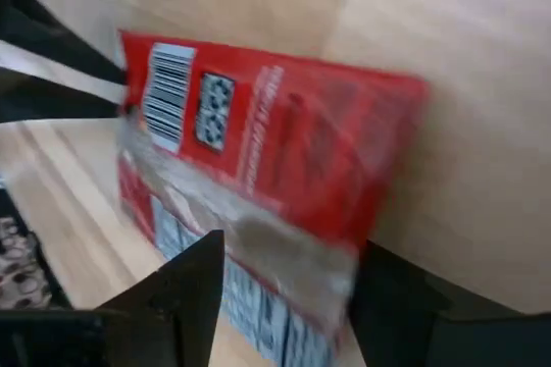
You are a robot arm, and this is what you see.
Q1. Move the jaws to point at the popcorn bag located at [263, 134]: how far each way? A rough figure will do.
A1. 1 cm to the left, 4 cm up.

